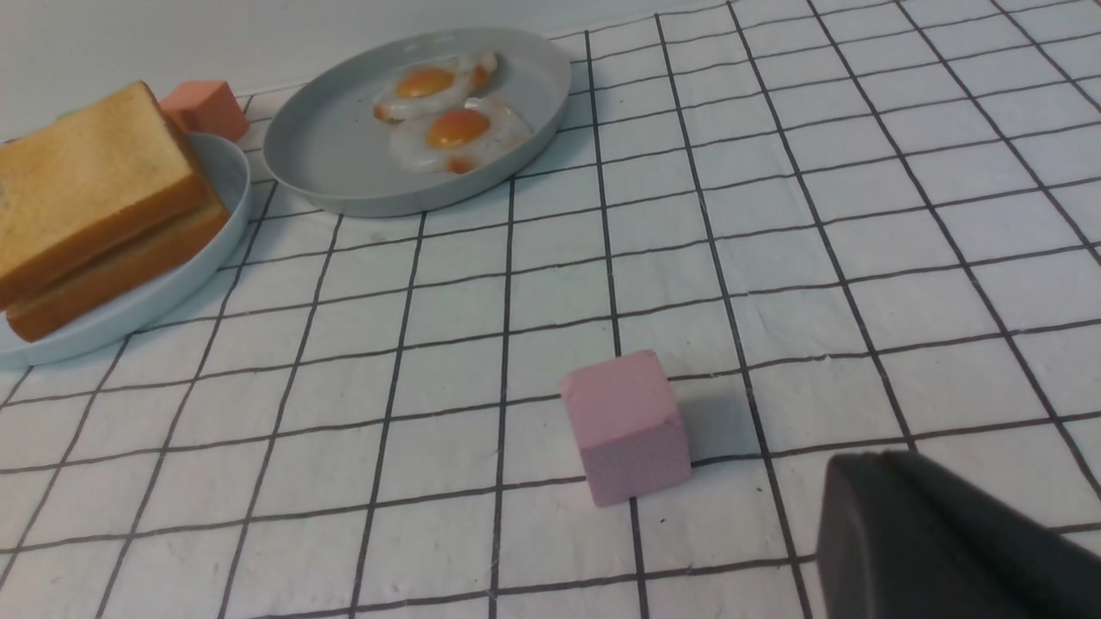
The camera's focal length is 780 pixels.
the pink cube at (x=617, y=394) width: 3 centimeters
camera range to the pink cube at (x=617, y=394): 26 centimeters
